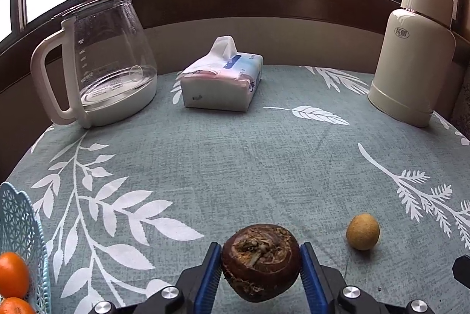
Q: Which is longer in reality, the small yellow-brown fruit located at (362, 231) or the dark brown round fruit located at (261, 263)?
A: The dark brown round fruit
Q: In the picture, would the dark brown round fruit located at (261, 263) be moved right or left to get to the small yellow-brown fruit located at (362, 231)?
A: Right
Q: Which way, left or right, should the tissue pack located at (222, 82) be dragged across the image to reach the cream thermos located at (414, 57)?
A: Right
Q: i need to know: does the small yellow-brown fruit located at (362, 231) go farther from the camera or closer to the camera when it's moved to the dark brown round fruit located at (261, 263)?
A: Closer
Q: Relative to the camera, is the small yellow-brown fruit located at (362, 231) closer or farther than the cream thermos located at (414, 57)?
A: Closer
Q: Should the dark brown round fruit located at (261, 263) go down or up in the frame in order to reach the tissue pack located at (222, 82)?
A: Up
